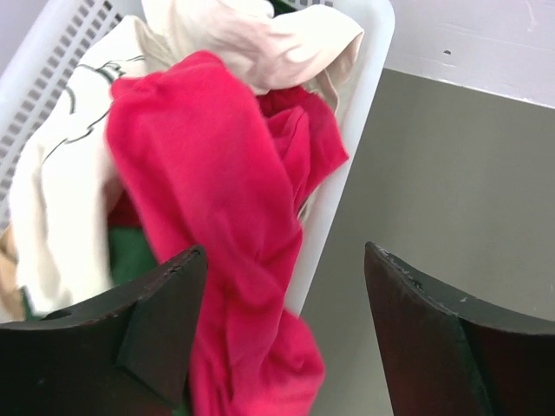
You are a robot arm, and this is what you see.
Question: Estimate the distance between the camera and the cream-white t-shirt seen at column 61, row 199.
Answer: 185 mm

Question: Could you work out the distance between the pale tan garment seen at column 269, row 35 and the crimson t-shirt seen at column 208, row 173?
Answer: 120 mm

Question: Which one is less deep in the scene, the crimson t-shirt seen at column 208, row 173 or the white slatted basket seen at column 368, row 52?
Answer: the crimson t-shirt

